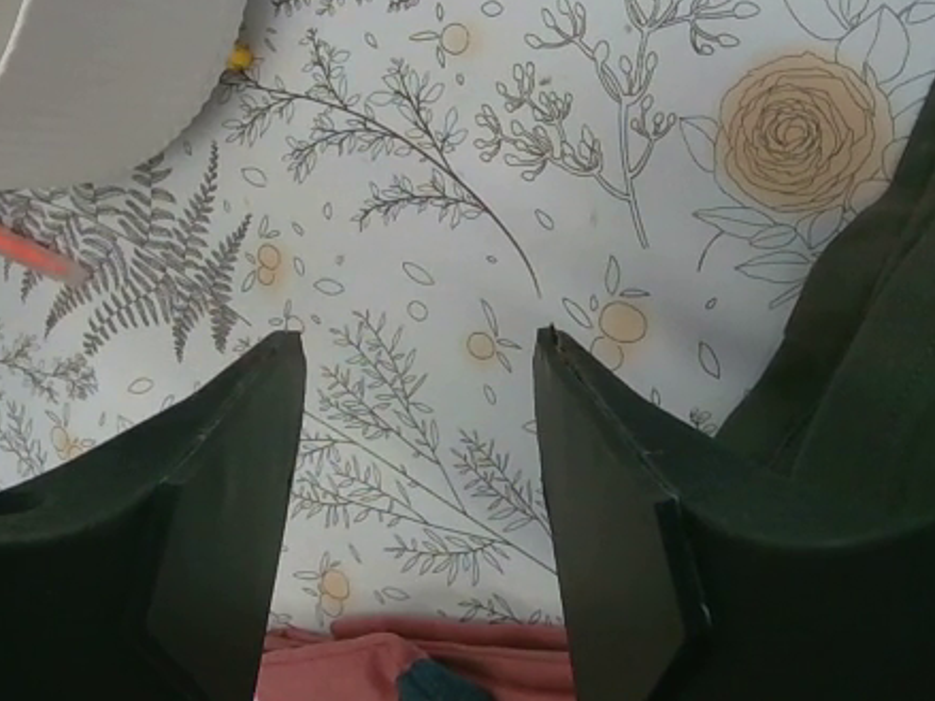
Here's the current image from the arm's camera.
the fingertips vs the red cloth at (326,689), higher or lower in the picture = higher
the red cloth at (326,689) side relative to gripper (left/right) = left
